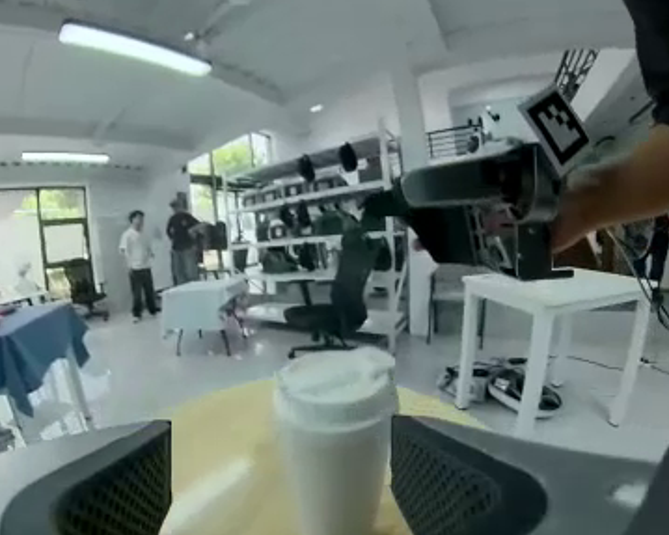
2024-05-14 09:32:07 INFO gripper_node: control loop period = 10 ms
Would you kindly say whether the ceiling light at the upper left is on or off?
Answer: It is on.
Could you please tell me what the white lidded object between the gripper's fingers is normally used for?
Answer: It is normally used for holding a drink.
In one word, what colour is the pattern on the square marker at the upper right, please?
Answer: Black
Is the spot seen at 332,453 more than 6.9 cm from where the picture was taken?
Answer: yes
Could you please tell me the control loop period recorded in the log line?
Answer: 10 ms
